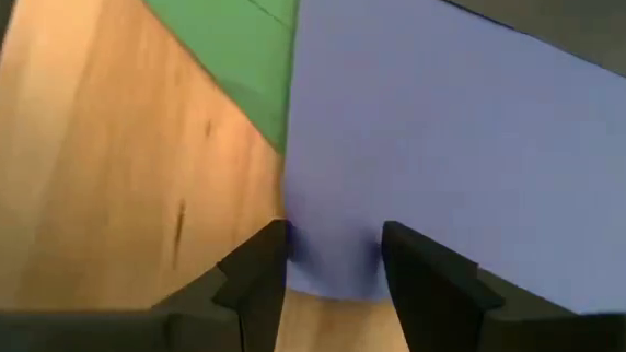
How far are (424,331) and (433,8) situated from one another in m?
0.118

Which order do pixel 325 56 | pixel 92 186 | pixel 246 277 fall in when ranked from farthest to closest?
pixel 325 56, pixel 92 186, pixel 246 277

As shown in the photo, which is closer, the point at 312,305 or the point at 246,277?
the point at 246,277

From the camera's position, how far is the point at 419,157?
12.5cm

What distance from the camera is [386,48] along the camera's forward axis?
0.128 metres

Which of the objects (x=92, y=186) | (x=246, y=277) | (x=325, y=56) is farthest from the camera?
(x=325, y=56)

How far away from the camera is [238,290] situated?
0.061 m

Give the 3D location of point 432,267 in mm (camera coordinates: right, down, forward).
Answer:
(25, 19, 74)

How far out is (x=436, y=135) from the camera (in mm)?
129

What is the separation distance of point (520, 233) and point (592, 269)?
38 mm

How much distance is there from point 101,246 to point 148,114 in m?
0.039

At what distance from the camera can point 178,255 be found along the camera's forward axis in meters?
0.099

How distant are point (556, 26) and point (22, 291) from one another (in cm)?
22.0

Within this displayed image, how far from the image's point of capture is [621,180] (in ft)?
0.502

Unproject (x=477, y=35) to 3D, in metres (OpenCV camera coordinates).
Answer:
(0.066, -0.056, 0.142)

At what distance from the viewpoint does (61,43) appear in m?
0.100

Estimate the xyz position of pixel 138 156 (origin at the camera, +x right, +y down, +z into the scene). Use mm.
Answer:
(-50, -5, 100)

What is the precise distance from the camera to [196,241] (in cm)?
10.1

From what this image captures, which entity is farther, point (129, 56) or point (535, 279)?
point (535, 279)

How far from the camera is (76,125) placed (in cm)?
9.7

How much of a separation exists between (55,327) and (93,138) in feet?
0.258

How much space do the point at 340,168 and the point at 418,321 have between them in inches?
2.07
